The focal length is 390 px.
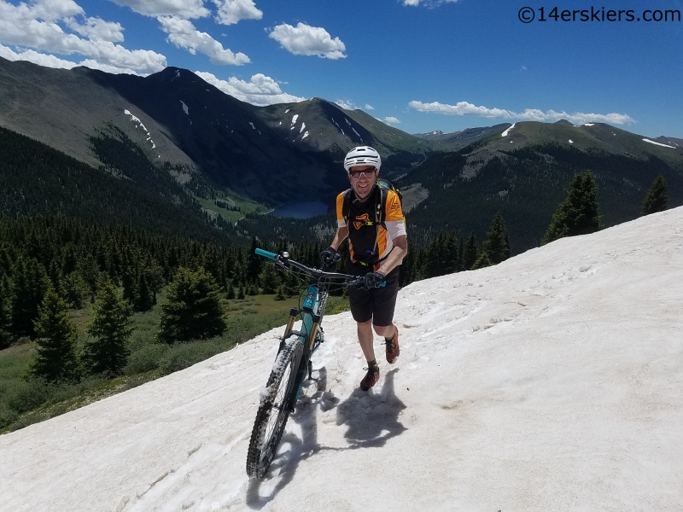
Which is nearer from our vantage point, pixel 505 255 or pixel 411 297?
pixel 411 297

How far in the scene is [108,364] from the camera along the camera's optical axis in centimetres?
3450

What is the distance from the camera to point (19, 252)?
7938 cm

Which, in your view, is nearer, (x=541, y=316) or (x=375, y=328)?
(x=375, y=328)

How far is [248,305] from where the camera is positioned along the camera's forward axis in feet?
231

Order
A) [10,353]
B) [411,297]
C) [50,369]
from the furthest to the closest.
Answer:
1. [10,353]
2. [50,369]
3. [411,297]

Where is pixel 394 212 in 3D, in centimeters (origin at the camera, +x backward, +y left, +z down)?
(-604, -84, -68)

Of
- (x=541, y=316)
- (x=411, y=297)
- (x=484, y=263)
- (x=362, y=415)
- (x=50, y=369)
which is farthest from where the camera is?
(x=484, y=263)

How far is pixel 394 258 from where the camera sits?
5922mm

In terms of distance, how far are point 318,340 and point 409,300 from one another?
318 inches

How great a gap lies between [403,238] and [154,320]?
58774mm

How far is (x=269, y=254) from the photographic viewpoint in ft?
20.4

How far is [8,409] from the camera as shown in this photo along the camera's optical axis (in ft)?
77.7

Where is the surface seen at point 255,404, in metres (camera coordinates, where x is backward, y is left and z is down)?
(-7.30, 1.63, 2.81)

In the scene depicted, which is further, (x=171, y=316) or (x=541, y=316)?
(x=171, y=316)

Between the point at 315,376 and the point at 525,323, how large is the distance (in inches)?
190

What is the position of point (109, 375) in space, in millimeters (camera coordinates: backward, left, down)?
(-31359, 18877, 9699)

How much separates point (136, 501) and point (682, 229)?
1801 centimetres

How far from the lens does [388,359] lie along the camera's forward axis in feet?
25.1

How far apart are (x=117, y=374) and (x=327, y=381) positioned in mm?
30827

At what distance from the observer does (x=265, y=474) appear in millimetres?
5082

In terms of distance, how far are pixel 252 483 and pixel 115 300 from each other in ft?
114

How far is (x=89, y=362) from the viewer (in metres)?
34.9
